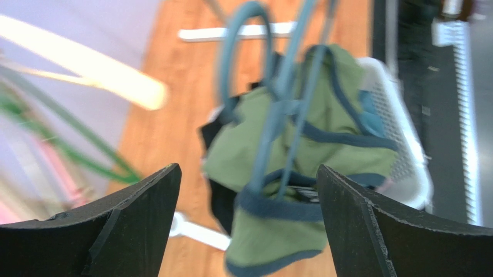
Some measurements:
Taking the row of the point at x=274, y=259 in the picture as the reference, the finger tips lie above it.
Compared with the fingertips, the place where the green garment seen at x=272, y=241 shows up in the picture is lower.
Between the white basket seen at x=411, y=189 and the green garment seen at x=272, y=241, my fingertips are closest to the green garment.
